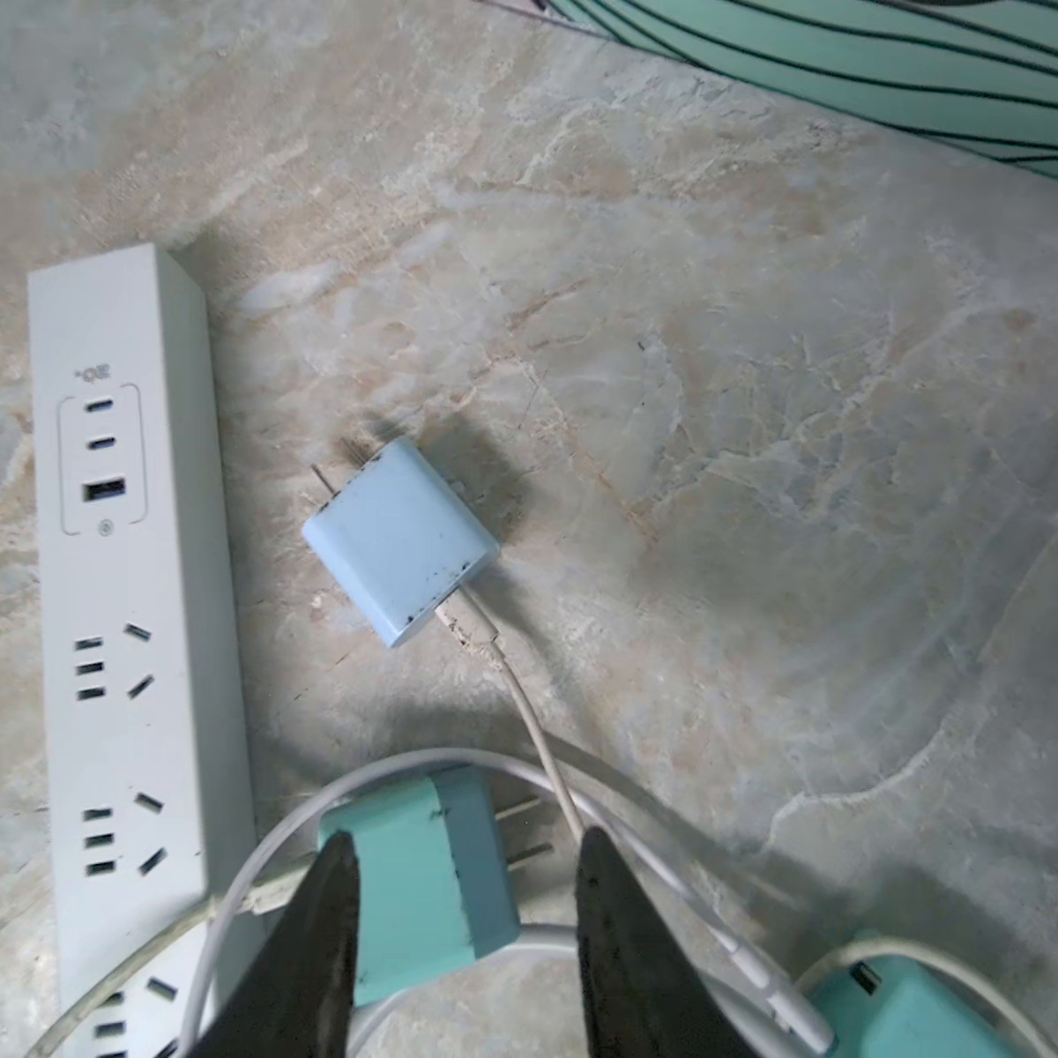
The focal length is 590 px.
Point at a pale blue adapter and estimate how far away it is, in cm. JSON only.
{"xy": [399, 541], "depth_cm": 17.1}
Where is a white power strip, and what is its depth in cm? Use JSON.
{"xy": [152, 828], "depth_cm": 16.3}
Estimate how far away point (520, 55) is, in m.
0.223
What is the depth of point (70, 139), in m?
0.230
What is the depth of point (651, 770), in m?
0.182
